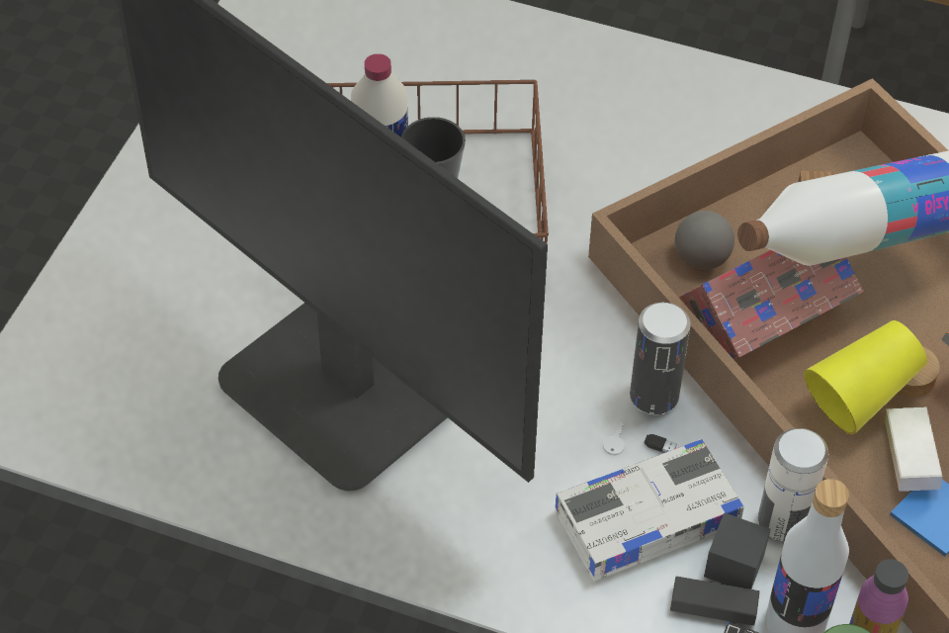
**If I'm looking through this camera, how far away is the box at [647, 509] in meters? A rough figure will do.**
1.9 m

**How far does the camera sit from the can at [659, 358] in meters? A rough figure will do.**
2.0 m

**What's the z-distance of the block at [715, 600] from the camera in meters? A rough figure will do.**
1.9 m

